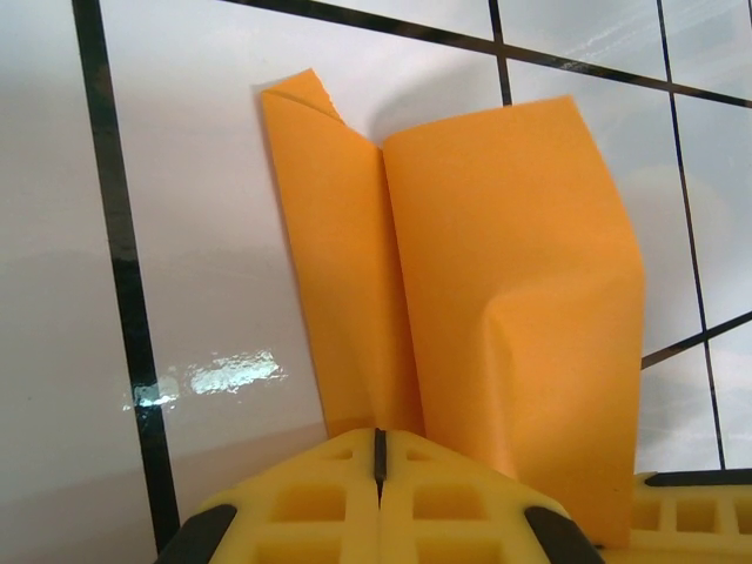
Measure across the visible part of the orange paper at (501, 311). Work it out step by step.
Actual size ≈ 6.4 cm
Opposite edges: (302, 299), (641, 320)
Apparent size = √((641 - 302)² + (320 - 299)²) = 340 px
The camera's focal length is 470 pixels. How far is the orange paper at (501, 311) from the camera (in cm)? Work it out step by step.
Depth = focal length × actual size / apparent size = 470 × 6.4 / 340 = 8.8 cm
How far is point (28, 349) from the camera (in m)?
0.07
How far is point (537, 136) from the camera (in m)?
0.09
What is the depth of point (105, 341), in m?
0.07
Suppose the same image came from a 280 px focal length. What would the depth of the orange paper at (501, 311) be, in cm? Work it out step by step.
Depth = focal length × actual size / apparent size = 280 × 6.4 / 340 = 5.3 cm
